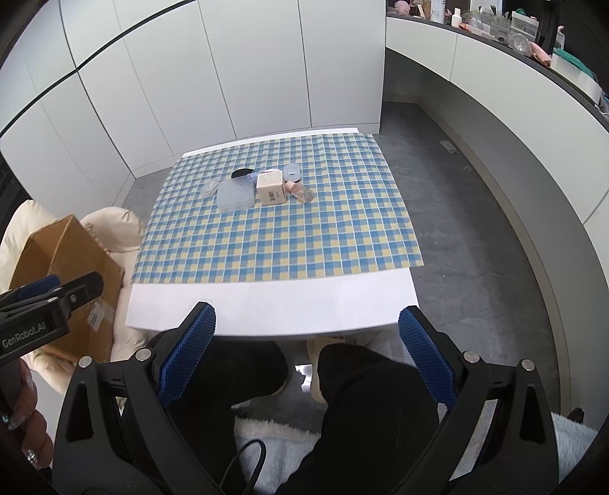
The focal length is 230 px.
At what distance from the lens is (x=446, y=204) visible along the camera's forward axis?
39.47 inches

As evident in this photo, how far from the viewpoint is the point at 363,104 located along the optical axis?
118.9 centimetres

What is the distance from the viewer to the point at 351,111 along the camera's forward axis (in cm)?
122.6

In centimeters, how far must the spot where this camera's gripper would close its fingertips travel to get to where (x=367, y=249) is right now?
28.7

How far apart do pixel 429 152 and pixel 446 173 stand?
201mm

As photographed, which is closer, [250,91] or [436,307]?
[436,307]

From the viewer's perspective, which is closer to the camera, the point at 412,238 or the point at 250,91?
the point at 412,238

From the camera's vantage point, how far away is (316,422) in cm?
58.7

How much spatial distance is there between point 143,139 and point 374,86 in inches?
57.98

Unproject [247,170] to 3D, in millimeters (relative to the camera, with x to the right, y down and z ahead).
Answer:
(-127, -155, 486)

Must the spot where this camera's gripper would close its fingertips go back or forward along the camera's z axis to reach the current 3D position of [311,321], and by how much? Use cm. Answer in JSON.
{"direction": "forward", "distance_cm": 20.8}

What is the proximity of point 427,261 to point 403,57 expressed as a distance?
64.38 inches

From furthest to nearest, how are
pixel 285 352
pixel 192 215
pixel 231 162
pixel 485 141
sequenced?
1. pixel 485 141
2. pixel 285 352
3. pixel 231 162
4. pixel 192 215

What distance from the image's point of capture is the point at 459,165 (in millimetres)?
1163

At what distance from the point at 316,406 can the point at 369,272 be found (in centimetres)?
54.4

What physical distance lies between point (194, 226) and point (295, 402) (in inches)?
24.15

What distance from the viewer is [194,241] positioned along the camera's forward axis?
43.9 centimetres

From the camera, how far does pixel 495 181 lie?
38.65 inches

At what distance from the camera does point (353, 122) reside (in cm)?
129.1

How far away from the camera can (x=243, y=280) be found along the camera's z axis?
1.258 feet

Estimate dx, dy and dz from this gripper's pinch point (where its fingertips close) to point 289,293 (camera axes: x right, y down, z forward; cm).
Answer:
(-2.7, 4.6, 23.6)

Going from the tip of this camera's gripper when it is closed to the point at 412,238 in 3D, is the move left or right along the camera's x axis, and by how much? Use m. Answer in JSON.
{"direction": "right", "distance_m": 0.193}

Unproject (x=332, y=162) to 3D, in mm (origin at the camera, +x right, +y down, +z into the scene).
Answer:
(63, -185, 531)

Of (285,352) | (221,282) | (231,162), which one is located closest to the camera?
(221,282)

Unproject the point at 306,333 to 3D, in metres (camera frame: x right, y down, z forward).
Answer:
(0.002, 0.136, 0.328)

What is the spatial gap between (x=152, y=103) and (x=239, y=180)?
1133 mm

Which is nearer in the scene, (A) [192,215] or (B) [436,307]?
(A) [192,215]
